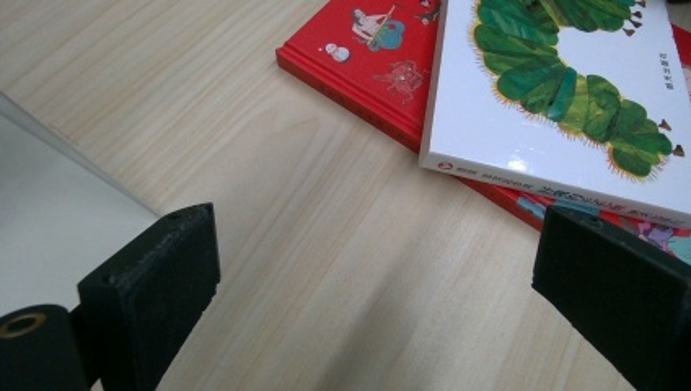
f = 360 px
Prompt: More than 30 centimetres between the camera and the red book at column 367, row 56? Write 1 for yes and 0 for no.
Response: 0

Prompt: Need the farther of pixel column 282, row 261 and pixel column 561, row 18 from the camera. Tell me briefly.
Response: Pixel column 561, row 18, I'd say.

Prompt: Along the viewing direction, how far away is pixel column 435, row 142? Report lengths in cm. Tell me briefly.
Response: Estimated at 15.5 centimetres.

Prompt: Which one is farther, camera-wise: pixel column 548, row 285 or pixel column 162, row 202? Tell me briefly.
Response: Farther: pixel column 162, row 202

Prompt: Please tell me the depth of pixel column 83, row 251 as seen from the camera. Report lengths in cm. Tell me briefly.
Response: The depth is 14.5 centimetres.

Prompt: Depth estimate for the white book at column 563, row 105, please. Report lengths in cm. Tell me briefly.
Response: Around 16.8 centimetres.

